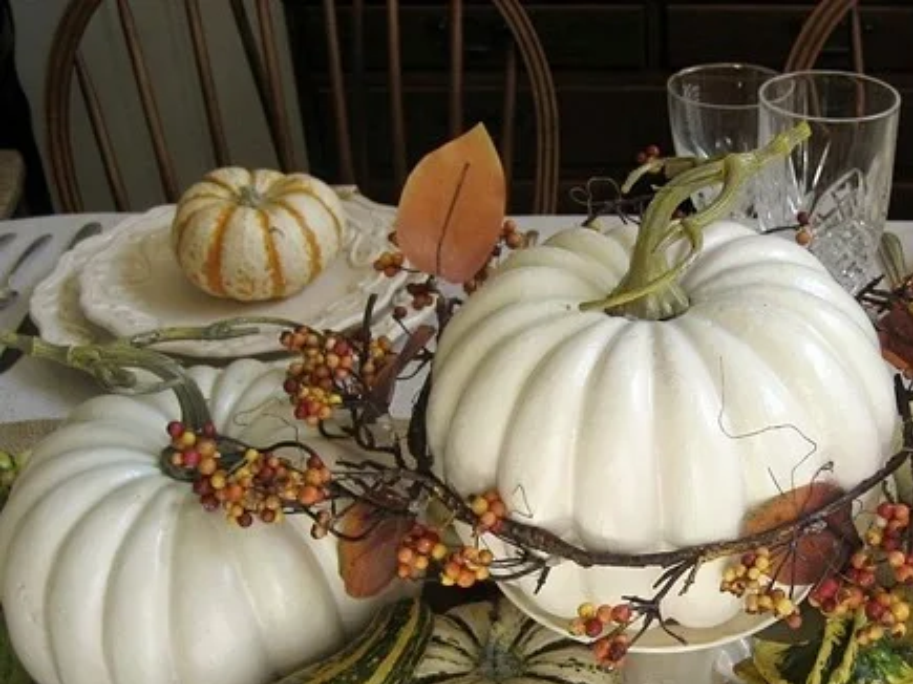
Query: Can you tell how far the clear drinking glass at (x=832, y=166) is from the camera? Use a full sentence.
Result: From the look of it, the clear drinking glass at (x=832, y=166) is 1.18 meters from the camera.
Query: what's the gap in depth from pixel (x=456, y=185) to pixel (x=322, y=286)
Use a full sentence.
Result: The camera's distance to pixel (x=322, y=286) is greater than its distance to pixel (x=456, y=185) by 0.38 meters.
Query: Not the pixel distance, the real one: how far is pixel (x=456, y=185) from the clear drinking glass at (x=832, y=166)? Use a full sentence.
Result: The straight-line distance between pixel (x=456, y=185) and the clear drinking glass at (x=832, y=166) is 0.35 meters.
Query: the depth at pixel (x=878, y=426)? Use a full sentence.
Result: The range from the camera to pixel (x=878, y=426) is 0.83 meters.
Query: Compute the depth of pixel (x=460, y=374) in camera coordinates. Use a full sentence.
Result: Along the camera's viewing axis, pixel (x=460, y=374) is 0.83 meters out.
Query: Determine the distance from pixel (x=460, y=374) to pixel (x=322, y=286). Use a full sentence.
Result: The vector from pixel (x=460, y=374) to pixel (x=322, y=286) has a length of 0.46 meters.
